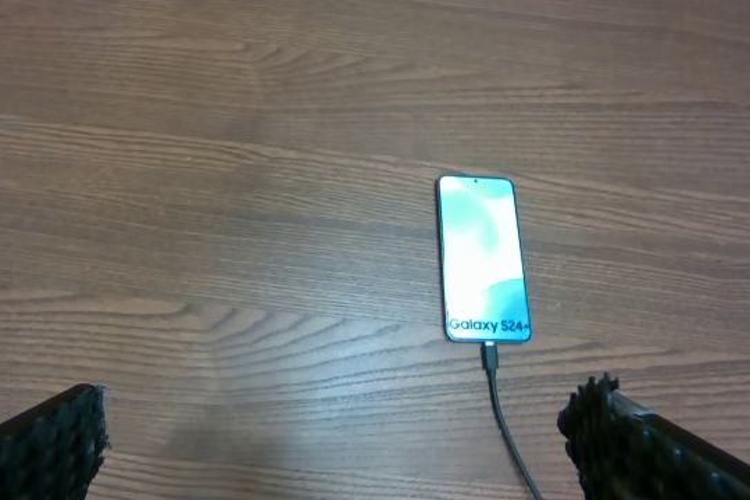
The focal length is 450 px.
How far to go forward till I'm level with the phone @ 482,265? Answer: 288 millimeters
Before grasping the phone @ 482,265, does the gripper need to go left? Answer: no
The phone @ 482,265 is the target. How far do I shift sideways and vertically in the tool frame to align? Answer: right 144 millimeters; down 119 millimeters
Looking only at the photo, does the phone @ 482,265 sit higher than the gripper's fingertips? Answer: yes
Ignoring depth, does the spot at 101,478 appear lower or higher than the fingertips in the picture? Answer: lower
